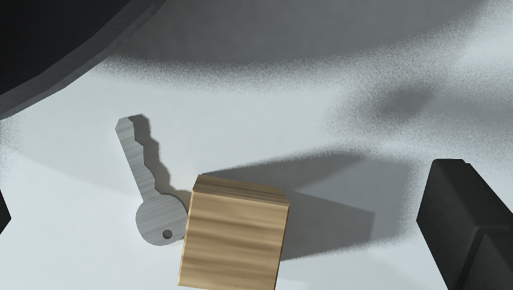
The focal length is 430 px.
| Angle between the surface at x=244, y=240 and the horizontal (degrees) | 0 |
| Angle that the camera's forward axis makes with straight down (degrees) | 6 |
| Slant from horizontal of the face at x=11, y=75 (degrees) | 54 |
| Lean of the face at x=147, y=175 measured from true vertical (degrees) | 90 |
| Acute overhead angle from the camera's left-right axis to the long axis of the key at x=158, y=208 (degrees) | 70 |
